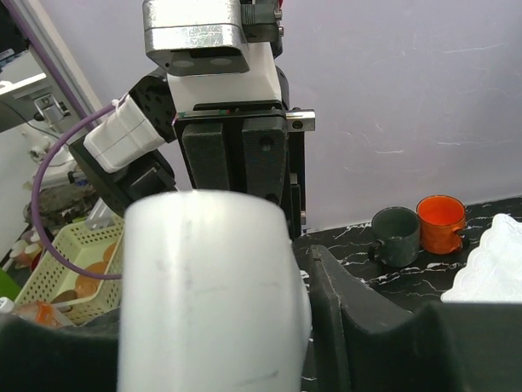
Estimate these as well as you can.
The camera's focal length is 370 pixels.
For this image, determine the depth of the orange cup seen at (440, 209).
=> 29.0 inches
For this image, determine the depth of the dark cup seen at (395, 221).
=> 29.4 inches
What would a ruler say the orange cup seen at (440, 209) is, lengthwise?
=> 4.6 inches
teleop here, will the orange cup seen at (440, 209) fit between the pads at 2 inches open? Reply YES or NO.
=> NO
